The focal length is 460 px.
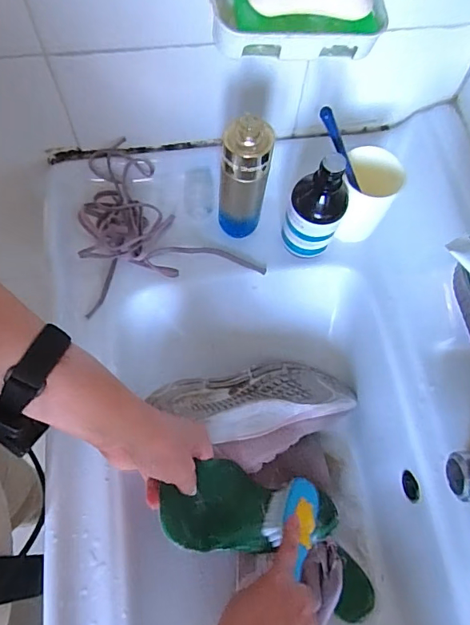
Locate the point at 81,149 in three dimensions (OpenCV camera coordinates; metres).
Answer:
(-0.175, -0.186, 0.525)

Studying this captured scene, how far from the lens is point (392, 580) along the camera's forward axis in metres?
0.510

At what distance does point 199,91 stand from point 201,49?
49 mm

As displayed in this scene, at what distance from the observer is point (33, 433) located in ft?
1.168

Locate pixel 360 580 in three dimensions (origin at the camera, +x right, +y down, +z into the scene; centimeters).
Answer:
(13.7, 29.5, 51.5)

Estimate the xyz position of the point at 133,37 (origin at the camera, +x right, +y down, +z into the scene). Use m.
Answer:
(-0.090, -0.246, 0.411)

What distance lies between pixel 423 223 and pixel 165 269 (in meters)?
0.303

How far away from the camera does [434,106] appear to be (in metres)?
0.527

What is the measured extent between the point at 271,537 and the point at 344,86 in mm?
480

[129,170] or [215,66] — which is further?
[129,170]

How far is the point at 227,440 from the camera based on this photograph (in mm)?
474

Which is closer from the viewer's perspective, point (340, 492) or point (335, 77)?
point (335, 77)

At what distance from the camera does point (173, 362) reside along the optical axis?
1.816 feet

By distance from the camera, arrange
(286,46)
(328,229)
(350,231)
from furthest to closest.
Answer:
(350,231) → (328,229) → (286,46)

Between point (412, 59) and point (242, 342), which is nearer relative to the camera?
point (412, 59)

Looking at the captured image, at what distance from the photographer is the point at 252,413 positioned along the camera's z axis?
1.596 ft

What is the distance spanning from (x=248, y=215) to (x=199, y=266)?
3.09 inches

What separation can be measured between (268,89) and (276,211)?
0.484ft

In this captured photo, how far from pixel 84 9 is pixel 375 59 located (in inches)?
11.14

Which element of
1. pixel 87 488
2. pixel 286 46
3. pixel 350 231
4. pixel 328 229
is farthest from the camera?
pixel 350 231

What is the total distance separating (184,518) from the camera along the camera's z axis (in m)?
0.414

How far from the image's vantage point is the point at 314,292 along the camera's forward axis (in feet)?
1.796

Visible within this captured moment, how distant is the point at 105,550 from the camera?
16.17 inches
